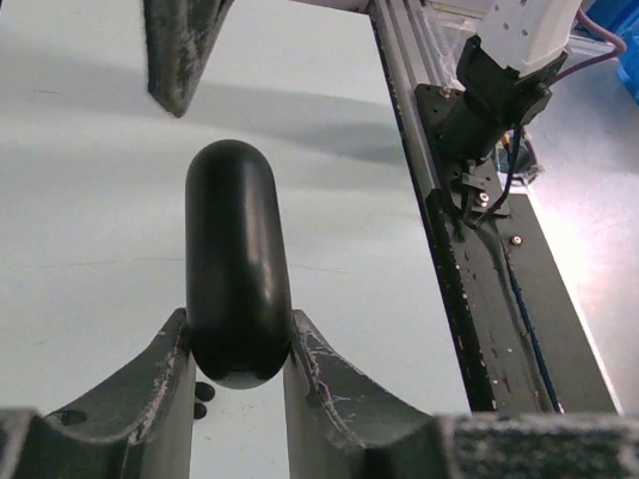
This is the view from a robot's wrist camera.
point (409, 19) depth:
30 in
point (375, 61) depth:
27 in
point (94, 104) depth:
20 in
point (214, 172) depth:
5 in
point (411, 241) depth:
21 in
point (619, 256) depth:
24 in
